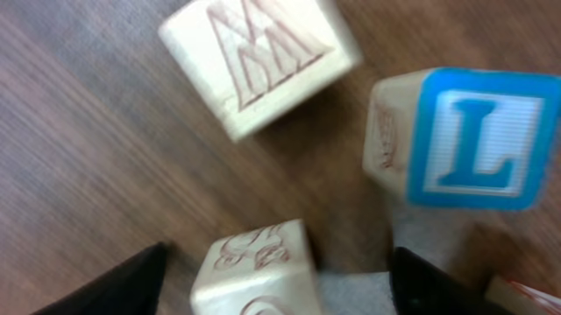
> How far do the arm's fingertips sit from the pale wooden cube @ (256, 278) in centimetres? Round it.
It's 3 centimetres.
